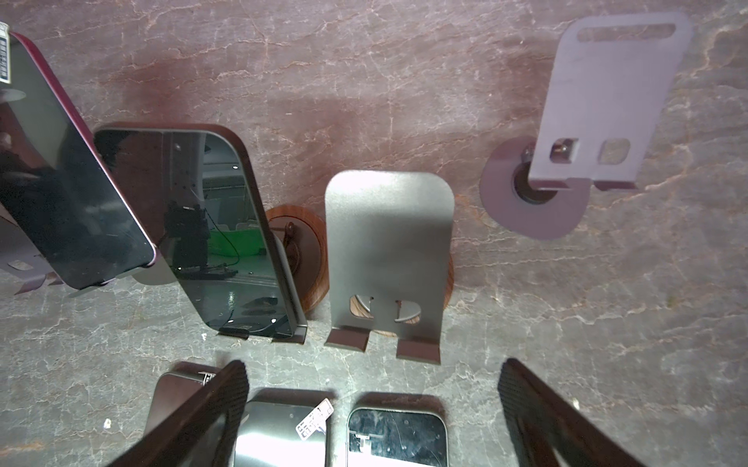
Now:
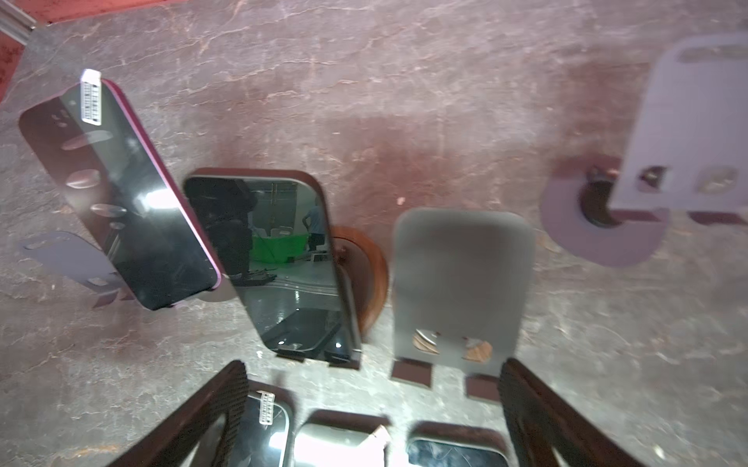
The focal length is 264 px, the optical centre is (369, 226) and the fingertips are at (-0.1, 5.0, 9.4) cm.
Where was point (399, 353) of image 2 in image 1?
[338, 321]
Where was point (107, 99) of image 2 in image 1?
[20, 57]
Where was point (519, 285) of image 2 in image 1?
[442, 243]
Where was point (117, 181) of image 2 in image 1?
[36, 148]
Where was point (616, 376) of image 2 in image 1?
[541, 339]
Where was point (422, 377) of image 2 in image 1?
[358, 342]
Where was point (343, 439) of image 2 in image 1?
[286, 415]
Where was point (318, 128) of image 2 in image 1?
[271, 108]
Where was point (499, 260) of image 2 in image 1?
[422, 219]
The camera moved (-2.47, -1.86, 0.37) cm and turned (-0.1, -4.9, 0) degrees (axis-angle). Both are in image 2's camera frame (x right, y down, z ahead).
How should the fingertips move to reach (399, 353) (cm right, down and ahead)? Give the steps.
In image 1: (338, 321)
Lens distortion: small
Without the rotation = (338, 321) rotated by (0.1, 4.9, 0) degrees = (361, 320)
Disparity in x = 361 - 399 = -38 px
Pixels from centre = 361 - 369 = -8 px
Depth = (focal length * move right - pixels from centre * move ahead) / disparity = (264 * (-2.47) - (-8) * 0.37) / (-38) = (-652.08 - (-2.96)) / (-38) = -649.12 / (-38) = 17.1 cm
Right of the camera ≈ 1.9 cm
Down from the camera ≈ 7.7 cm
From the fingertips = (right, down, depth) - fingertips = (1.9, 7.7, 17.1) - (-0.1, 5.0, 9.4) = (2.0, 2.7, 7.7) cm
Between the fingers? no
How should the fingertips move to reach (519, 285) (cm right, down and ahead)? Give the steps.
In image 1: (442, 243)
Lens distortion: small
Without the rotation = (442, 243) rotated by (0.1, 4.9, 0) degrees = (467, 243)
Disparity in x = 467 - 519 = -52 px
Pixels from centre = 467 - 369 = 98 px
Depth = (focal length * move right - pixels from centre * move ahead) / disparity = (264 * (-2.47) - 98 * 0.37) / (-52) = (-652.08 - 36.26) / (-52) = -688.34 / (-52) = 13.2 cm
Right of the camera = (x - centre x) * depth / focal length = (519 - 369) * 13.2 / 264 = 7.5 cm
Down from the camera = (y - centre y) * depth / focal length = (285 - 226) * 13.2 / 264 = 2.9 cm
From the fingertips = (right, down, depth) - fingertips = (7.5, 2.9, 13.2) - (-0.1, 5.0, 9.4) = (7.6, -2.1, 3.8) cm
Between the fingers? no
